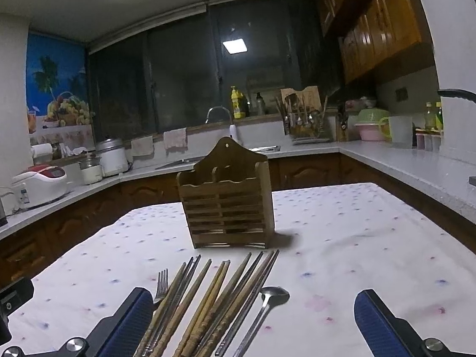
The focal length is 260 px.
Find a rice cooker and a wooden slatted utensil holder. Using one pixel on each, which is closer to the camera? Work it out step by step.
Rice cooker: pixel (111, 149), depth ≈ 178.2 cm
Wooden slatted utensil holder: pixel (226, 193), depth ≈ 41.5 cm
Compare the depths: 41.5 < 178.2
Closer: wooden slatted utensil holder
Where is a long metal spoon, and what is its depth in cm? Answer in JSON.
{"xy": [275, 296], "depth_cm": 29.6}
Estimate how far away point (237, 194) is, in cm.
41.0
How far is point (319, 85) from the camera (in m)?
1.897
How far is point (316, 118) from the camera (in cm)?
166.9
